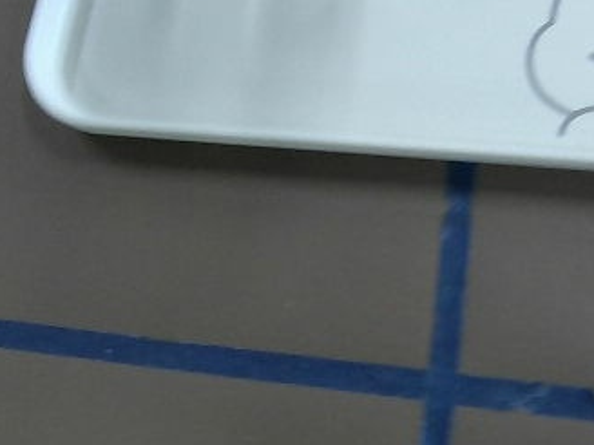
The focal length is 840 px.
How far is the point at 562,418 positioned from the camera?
25.8cm

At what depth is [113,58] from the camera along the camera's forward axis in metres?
0.322

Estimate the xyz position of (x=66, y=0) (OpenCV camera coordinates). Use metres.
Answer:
(-0.089, -0.086, 0.327)

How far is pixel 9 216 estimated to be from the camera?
0.315m

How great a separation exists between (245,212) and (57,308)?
75mm

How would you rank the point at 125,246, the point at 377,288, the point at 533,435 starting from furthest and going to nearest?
the point at 125,246 → the point at 377,288 → the point at 533,435

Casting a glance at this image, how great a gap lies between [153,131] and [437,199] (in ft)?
0.340

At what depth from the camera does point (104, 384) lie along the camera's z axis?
0.290m

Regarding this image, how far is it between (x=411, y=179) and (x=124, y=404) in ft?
0.408

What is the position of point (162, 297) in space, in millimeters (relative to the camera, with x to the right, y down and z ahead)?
(-47, 26, 295)

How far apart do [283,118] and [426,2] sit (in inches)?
2.68

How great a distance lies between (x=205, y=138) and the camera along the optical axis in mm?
299

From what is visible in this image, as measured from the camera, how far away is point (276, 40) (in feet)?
1.022

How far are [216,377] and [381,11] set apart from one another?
144 mm

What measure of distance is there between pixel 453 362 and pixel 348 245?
0.053 meters

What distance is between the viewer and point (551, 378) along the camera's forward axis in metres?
0.261

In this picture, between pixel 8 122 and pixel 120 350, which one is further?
pixel 8 122

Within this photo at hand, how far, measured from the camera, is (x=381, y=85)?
29.8 cm

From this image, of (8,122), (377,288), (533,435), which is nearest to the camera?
(533,435)

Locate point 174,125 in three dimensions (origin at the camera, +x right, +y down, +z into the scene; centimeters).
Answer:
(-4.3, -3.5, 30.0)

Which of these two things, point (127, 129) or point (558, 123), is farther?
point (127, 129)

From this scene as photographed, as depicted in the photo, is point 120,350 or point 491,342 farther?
point 120,350

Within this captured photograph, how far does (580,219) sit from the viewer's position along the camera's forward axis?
27.3 cm
